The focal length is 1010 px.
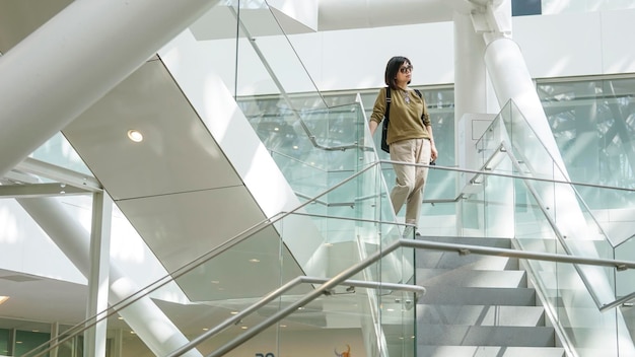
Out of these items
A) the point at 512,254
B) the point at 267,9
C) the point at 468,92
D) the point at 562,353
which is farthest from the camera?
the point at 468,92

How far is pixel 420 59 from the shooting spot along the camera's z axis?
53.2ft

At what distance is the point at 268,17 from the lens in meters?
9.17

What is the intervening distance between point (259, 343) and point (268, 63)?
13.0 feet

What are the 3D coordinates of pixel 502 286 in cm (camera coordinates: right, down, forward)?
(138, 81, 759)

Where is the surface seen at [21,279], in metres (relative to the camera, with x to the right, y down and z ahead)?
(-3.86, 1.32, 13.25)

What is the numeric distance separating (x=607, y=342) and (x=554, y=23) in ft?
34.9

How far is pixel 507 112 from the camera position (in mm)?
8695

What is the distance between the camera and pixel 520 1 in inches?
634

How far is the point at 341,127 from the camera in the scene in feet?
30.4

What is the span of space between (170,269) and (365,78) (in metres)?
6.86

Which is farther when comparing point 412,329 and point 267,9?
point 267,9

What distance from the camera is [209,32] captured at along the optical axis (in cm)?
824

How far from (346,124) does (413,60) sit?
288 inches

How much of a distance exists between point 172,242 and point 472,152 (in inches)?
132

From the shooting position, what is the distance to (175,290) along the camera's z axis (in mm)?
6680

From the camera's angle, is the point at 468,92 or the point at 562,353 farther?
the point at 468,92

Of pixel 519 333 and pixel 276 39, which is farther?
pixel 276 39

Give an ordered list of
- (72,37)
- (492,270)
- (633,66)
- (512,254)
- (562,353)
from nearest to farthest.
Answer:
(72,37) < (512,254) < (562,353) < (492,270) < (633,66)

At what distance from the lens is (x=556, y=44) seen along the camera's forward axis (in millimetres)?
15688

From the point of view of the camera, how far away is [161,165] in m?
8.51

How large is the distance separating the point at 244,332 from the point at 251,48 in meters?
3.67

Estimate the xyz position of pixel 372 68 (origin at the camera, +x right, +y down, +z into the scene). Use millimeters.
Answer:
(889, -1769, 16297)
